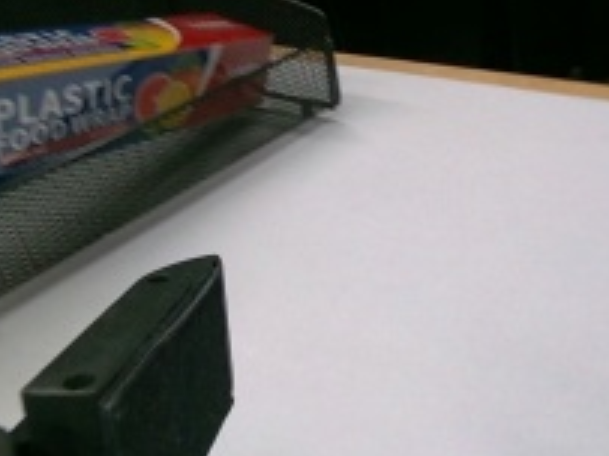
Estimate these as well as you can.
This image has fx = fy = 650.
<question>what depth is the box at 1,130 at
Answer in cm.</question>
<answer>about 32.3 cm</answer>
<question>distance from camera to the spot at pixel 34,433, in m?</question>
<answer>about 0.069 m</answer>
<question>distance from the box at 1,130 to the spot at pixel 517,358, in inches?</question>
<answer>about 9.9 in</answer>
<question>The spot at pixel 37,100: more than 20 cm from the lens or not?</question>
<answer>yes</answer>
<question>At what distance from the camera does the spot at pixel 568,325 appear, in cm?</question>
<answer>about 25.5 cm</answer>
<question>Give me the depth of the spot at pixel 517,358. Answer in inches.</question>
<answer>about 9.7 in</answer>
